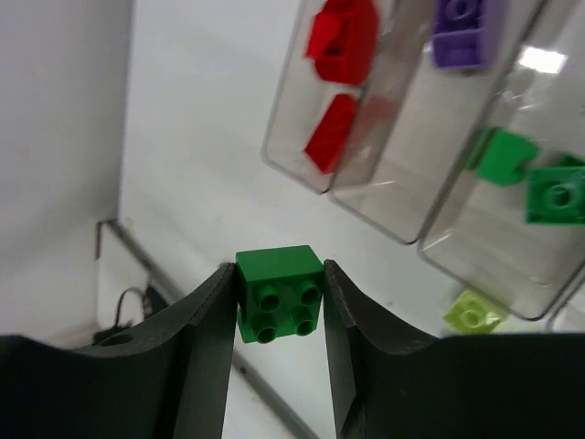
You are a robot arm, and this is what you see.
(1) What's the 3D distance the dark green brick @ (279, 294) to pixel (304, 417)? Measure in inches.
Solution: 14.3 inches
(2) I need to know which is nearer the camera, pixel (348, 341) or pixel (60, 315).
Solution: pixel (348, 341)
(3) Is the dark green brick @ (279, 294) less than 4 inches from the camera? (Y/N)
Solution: N
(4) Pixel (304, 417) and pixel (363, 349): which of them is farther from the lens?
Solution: pixel (304, 417)
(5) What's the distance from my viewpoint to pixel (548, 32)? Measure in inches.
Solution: 8.6 inches
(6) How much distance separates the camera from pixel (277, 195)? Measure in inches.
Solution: 15.7 inches
